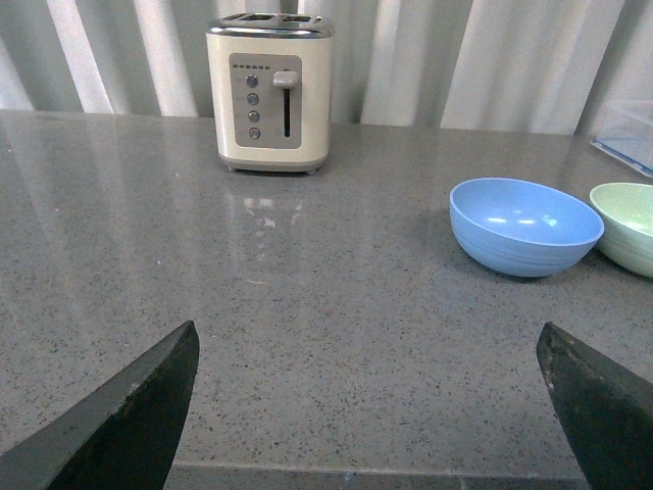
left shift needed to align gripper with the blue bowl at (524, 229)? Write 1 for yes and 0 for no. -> 0
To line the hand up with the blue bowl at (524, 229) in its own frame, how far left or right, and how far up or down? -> right: 19.9 cm; down: 12.2 cm
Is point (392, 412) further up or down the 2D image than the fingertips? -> down
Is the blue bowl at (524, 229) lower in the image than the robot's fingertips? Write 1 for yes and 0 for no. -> 0
